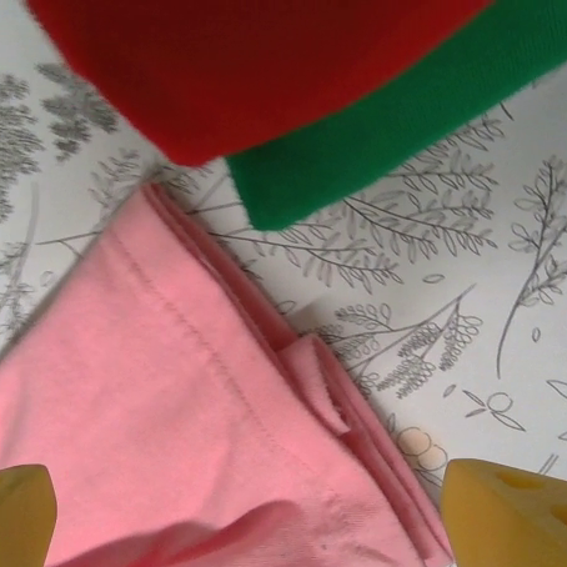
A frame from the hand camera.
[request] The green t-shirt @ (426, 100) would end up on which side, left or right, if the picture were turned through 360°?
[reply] right
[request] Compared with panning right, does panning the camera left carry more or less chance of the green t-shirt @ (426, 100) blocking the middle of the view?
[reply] less
